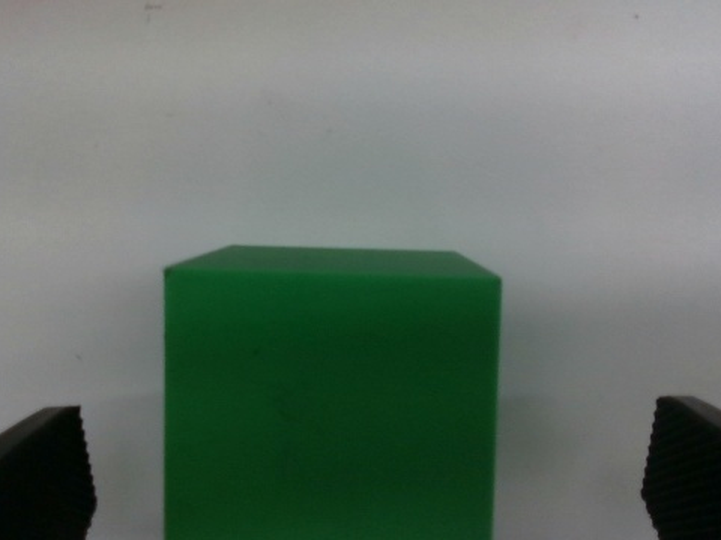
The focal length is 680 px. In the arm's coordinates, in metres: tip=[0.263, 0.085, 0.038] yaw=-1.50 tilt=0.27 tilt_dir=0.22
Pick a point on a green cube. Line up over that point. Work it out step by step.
Green cube: pixel (331, 392)
Where the gripper would land: (385, 449)
Gap right in the picture ≈ -0.008 m
Gap up in the picture ≈ 0.013 m
Picture right, in the arm's axes = (cos(yaw), sin(yaw)) = (cos(-1.50), sin(-1.50)) = (0.071, -0.997)
Picture up, in the arm's axes = (-sin(yaw), cos(yaw)) = (0.997, 0.071)
Move = gap right · picture right + gap up · picture up = -0.008 · (0.071, -0.997) + 0.013 · (0.997, 0.071) = (0.012, 0.009) m
New position = tip + move = (0.263, 0.085) + (0.012, 0.009) = (0.275, 0.094) m
Distance to move = √(0.012² + 0.009²) = 0.015 m
Lined up before the move (within 0.02 m)? 0.015 < 0.02, so yes
